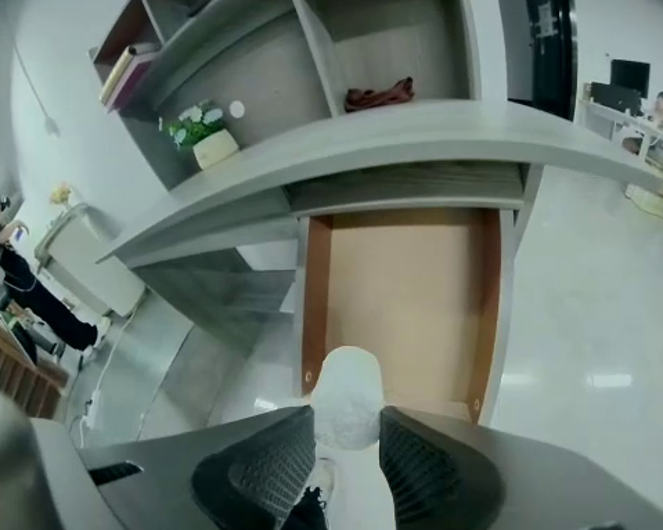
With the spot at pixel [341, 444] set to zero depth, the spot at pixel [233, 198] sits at 2.7 inches.
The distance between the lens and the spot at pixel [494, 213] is 5.7 inches.
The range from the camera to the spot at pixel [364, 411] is 3.5 inches.
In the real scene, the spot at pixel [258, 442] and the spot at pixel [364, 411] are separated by 2.2 inches, point to point.
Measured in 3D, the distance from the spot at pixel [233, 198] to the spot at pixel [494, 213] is 8.1 inches.
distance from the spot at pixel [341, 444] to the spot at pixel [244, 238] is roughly 9.0 inches
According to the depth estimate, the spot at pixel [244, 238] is 9.6 inches from the camera.
